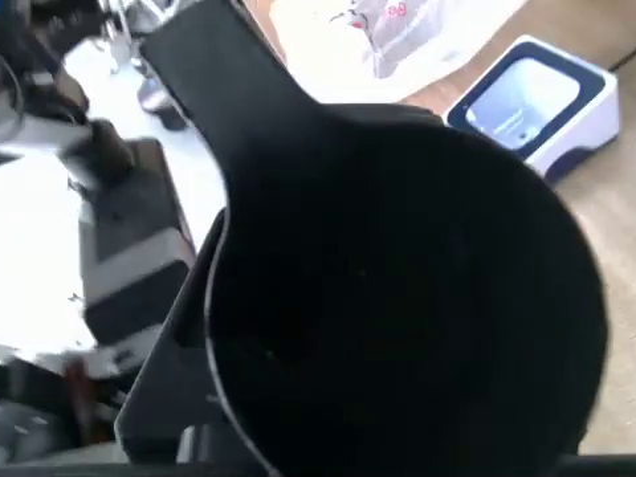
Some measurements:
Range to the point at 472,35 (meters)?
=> 0.481 meters
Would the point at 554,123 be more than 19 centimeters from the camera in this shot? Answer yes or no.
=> yes
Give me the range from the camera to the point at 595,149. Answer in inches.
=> 14.6 inches
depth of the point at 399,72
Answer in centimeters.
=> 51.1 centimeters
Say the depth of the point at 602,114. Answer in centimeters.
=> 34.2 centimeters
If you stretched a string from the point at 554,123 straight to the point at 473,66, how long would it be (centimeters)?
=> 16.5 centimeters
